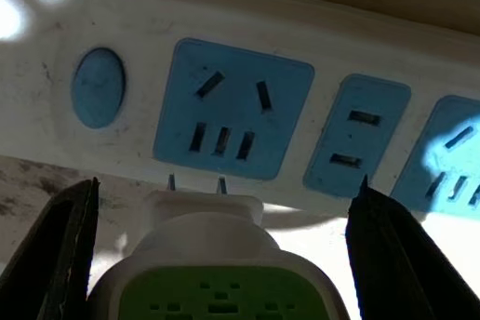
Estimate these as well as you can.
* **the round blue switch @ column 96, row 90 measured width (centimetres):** 1.3
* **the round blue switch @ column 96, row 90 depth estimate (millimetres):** 152
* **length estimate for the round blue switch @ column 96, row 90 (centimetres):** 2.1
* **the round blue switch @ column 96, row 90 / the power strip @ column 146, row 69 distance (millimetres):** 14
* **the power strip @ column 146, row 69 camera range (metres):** 0.149
